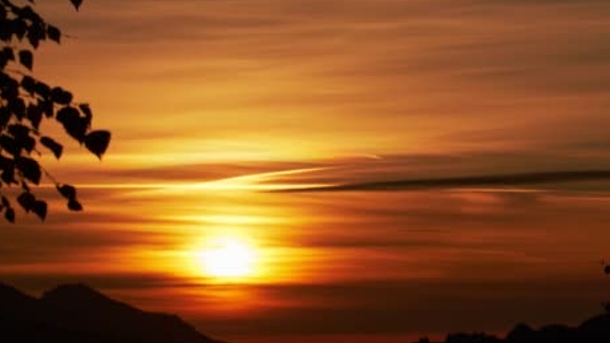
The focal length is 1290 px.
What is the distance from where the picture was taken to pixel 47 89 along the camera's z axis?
50.8 ft

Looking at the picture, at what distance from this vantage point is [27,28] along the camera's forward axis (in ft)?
52.6

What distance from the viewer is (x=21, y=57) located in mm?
15993

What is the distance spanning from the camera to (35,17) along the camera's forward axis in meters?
16.0

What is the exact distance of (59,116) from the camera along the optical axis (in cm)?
1512

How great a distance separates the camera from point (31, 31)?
52.5 feet

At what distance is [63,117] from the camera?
49.4ft
